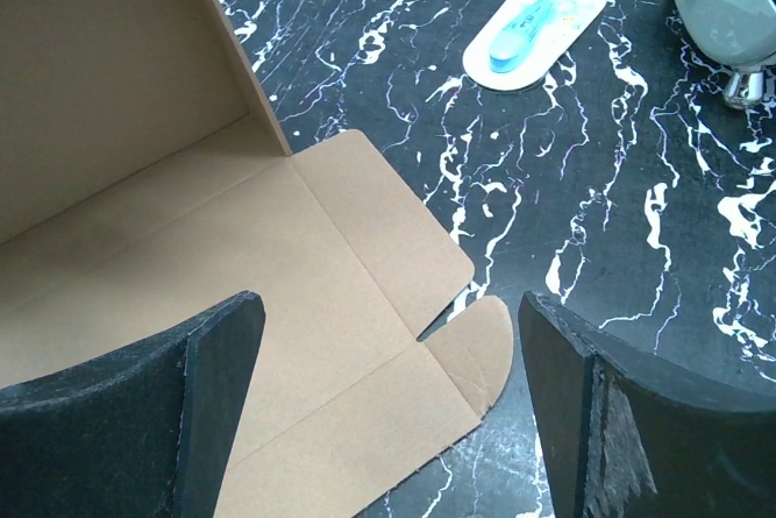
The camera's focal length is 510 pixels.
### How far do I need to slide sideways to line up with the cardboard at column 123, row 203?
The off-center distance of the cardboard at column 123, row 203 from the gripper centerline is 8.3 in to the left.

### how much further forward from fingertips to the cardboard at column 123, row 203
Counting only the direction the gripper points, the cardboard at column 123, row 203 is ahead of the jaw tips by 7.5 in.

